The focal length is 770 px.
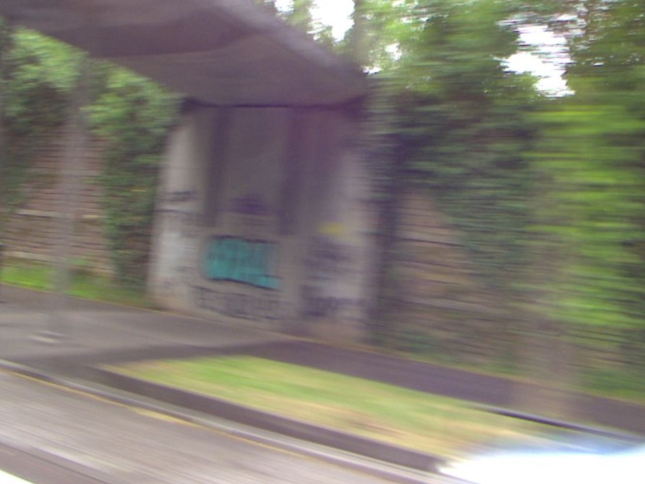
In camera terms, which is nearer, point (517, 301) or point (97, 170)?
point (517, 301)

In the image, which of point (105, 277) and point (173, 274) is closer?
point (173, 274)

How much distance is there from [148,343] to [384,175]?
17.0 ft

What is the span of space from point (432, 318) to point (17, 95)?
47.7 ft

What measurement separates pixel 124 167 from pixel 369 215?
746 cm

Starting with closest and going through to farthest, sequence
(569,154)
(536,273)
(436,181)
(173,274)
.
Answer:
(569,154), (536,273), (436,181), (173,274)

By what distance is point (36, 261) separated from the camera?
20249 millimetres

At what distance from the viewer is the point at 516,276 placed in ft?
42.1

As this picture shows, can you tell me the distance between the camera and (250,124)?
15.7m

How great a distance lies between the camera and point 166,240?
56.5 feet

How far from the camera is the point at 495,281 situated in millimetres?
13041

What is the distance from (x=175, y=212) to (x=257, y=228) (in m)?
2.68

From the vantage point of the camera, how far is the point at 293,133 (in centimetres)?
1517

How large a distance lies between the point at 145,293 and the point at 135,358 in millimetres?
7333

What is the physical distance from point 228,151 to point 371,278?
4130 mm

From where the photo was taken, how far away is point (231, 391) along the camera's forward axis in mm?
8251

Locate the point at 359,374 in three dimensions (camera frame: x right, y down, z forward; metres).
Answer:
(0.53, 1.85, 11.02)

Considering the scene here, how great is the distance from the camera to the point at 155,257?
17.8 meters

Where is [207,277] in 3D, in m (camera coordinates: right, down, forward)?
(-2.38, 0.72, 16.10)

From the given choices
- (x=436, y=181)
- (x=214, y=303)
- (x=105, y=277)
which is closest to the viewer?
(x=436, y=181)

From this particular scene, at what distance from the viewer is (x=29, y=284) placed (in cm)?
1937

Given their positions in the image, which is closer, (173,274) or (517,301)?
(517,301)

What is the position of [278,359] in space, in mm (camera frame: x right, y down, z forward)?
(-653, 1735, 11656)
